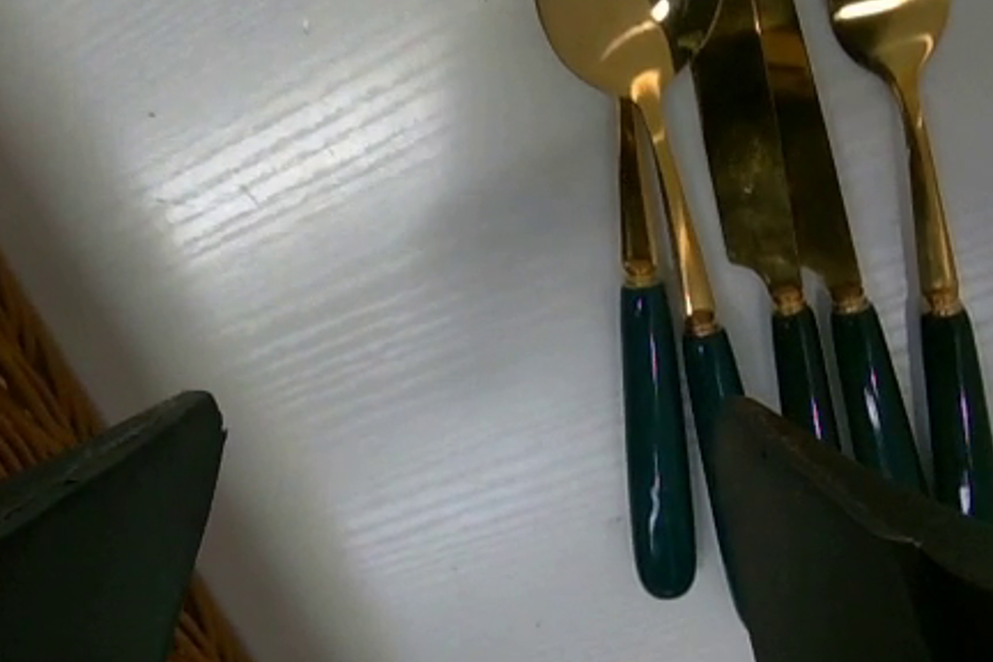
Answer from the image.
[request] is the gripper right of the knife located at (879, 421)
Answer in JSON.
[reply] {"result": false}
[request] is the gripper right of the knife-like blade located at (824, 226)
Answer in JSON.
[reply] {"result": false}
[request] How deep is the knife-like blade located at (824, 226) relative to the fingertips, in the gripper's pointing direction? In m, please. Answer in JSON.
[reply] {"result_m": 0.058}
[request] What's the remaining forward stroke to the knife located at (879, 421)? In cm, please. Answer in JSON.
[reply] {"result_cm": 2.8}
